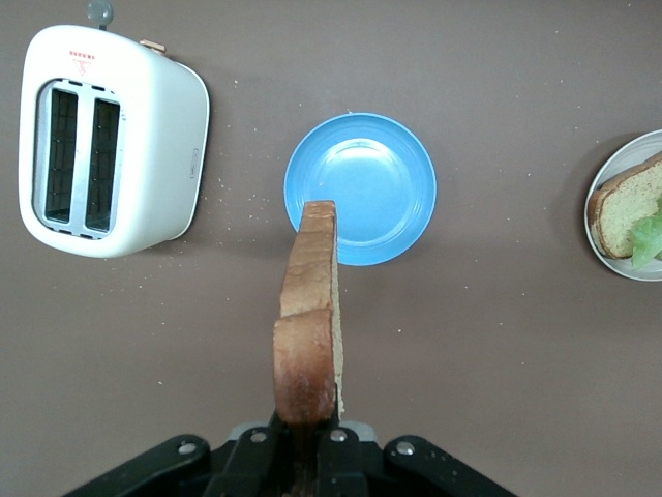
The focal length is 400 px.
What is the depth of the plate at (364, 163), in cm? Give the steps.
Physical size ≈ 19.7 cm
Edge pixels: (302, 141), (422, 232)
Size in pixels = √((422 − 302)² + (232 − 141)²) = 151 px
Depth = focal length × physical size / size in pixels = 400 × 19.7 / 151 = 52.2 cm
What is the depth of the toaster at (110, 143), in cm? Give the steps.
Physical size ≈ 21.4 cm
Edge pixels: (97, 257), (123, 38)
Size in pixels = √((123 − 97)² + (257 − 38)²) = 221 px
Depth = focal length × physical size / size in pixels = 400 × 21.4 / 221 = 38.7 cm
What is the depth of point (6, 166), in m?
0.56
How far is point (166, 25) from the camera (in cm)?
50.8
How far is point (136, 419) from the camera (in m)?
0.64
